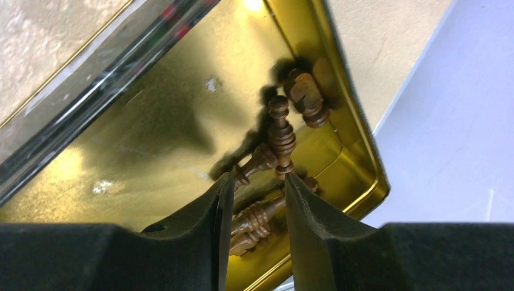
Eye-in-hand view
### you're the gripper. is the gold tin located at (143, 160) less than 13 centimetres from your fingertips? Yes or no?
Yes.

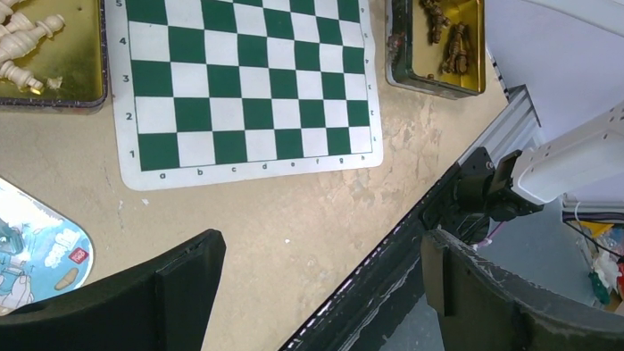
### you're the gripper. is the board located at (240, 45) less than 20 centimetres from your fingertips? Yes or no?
No.

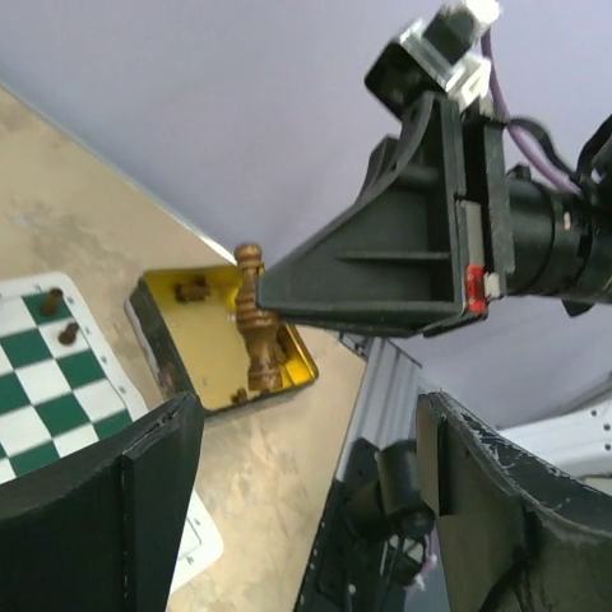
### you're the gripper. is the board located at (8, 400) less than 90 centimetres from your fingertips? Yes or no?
Yes.

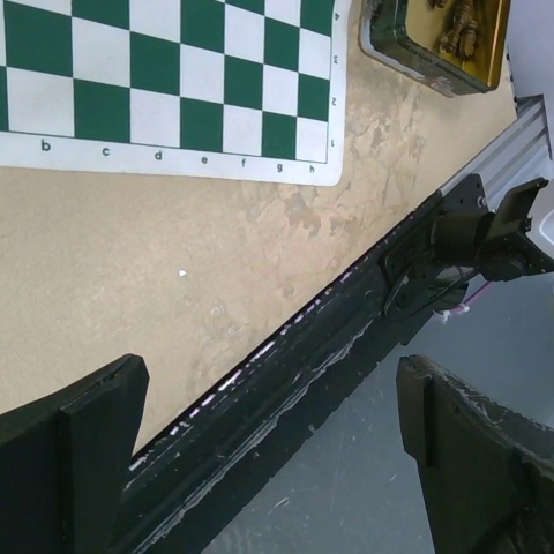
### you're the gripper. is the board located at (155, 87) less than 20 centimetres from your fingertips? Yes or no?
No.

